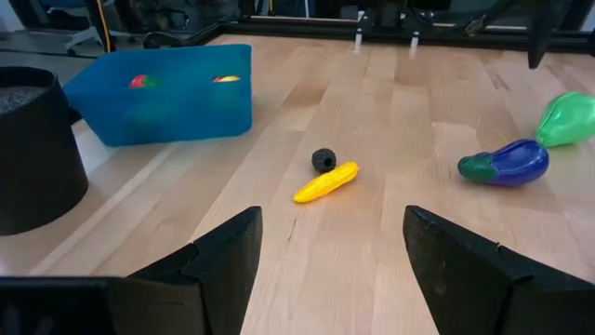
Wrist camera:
To drag the purple eggplant toward the centre of the photo, which way should it be pulled, left or right? Answer: left
To make the centring error on the purple eggplant worse, should the camera be rotated right or left? Answer: left
